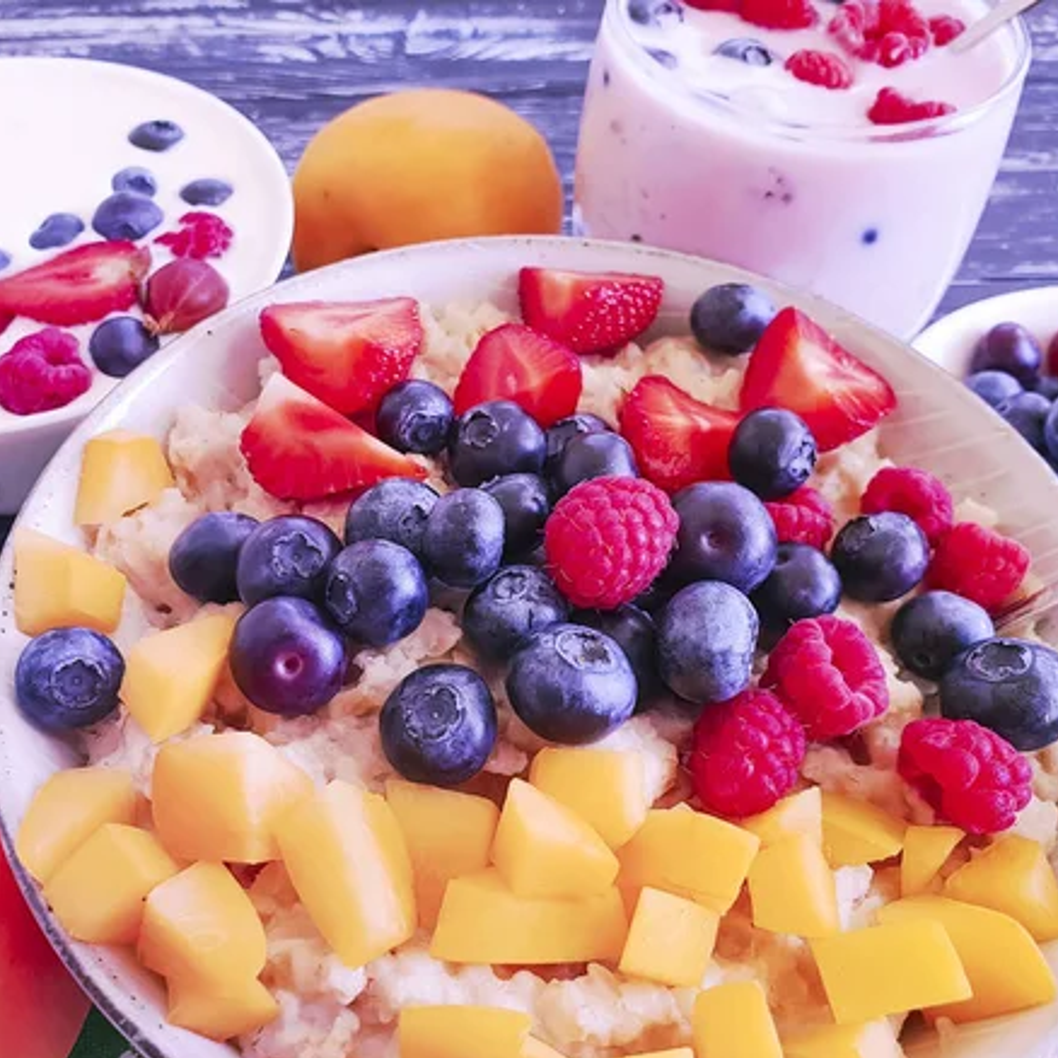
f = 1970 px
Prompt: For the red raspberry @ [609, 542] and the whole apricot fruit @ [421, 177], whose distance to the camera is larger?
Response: It would be the whole apricot fruit.

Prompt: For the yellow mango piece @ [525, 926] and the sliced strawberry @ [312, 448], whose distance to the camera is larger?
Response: It would be the sliced strawberry.

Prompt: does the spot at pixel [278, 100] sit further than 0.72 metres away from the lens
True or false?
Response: false

